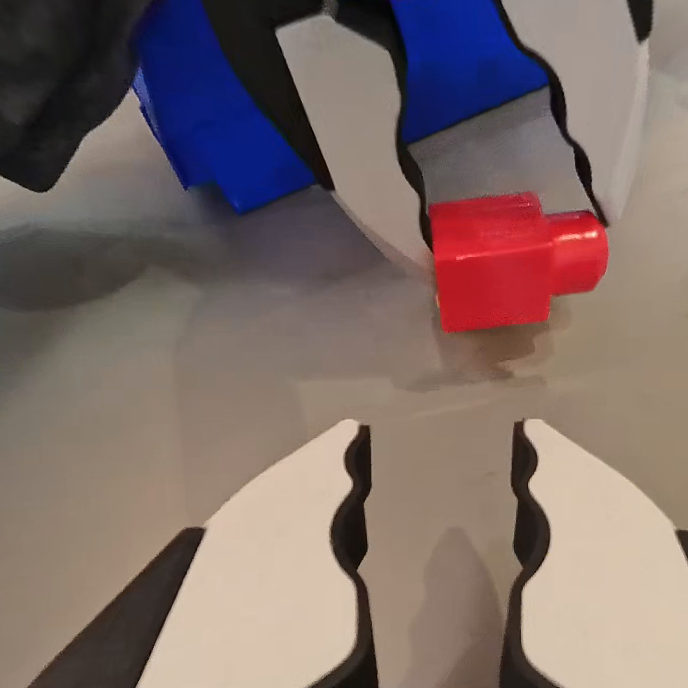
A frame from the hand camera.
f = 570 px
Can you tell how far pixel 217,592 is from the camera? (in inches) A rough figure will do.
That's 3 in.
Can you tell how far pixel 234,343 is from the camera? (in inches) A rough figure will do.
That's 11 in.
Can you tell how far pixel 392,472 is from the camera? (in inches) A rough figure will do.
That's 8 in.
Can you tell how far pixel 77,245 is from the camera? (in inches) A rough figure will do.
That's 15 in.
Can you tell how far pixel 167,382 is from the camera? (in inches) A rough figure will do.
That's 11 in.
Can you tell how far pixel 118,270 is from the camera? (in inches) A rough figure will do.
That's 14 in.
